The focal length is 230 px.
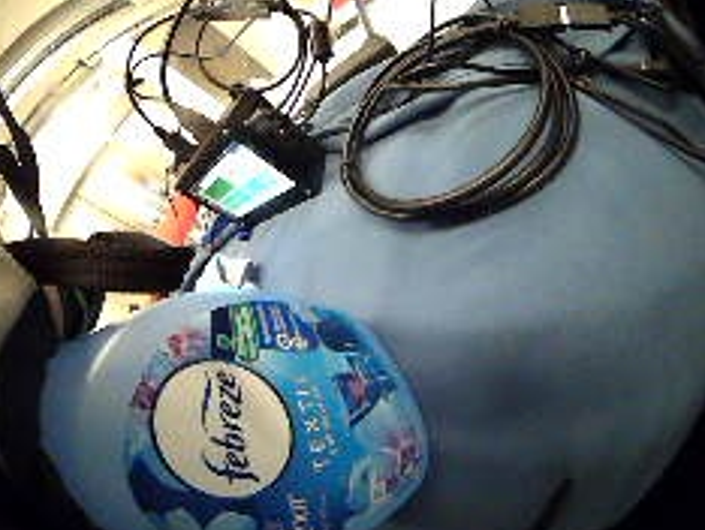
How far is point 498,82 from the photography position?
89 mm

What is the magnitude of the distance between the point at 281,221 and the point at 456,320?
18.5 cm

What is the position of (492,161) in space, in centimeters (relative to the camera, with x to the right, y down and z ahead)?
(7.3, -5.0, 9.7)

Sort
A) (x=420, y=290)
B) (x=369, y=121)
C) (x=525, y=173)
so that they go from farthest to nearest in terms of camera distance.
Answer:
(x=369, y=121)
(x=420, y=290)
(x=525, y=173)

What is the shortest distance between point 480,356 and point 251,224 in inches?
10.23

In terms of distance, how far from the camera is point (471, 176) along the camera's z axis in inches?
4.11

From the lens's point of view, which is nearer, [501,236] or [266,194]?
[501,236]

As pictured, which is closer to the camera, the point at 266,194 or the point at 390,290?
the point at 390,290

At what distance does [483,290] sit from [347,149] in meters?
0.132

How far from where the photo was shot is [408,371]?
10.4 centimetres

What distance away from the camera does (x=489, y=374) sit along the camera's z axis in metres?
0.081

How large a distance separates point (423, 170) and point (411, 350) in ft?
0.328

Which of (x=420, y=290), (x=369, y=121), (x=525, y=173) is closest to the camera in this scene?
(x=525, y=173)

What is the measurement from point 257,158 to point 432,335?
169mm

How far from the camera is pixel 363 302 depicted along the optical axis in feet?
0.435

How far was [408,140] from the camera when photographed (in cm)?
13.9

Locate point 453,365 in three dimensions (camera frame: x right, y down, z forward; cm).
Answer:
(4.3, 4.5, 9.2)

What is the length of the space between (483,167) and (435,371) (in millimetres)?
101

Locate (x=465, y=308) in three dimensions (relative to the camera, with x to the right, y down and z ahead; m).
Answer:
(0.049, 0.020, 0.095)

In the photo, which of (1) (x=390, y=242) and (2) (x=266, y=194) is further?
(2) (x=266, y=194)

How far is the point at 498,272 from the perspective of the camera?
89 millimetres

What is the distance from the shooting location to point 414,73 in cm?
13.0

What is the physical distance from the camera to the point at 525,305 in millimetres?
78
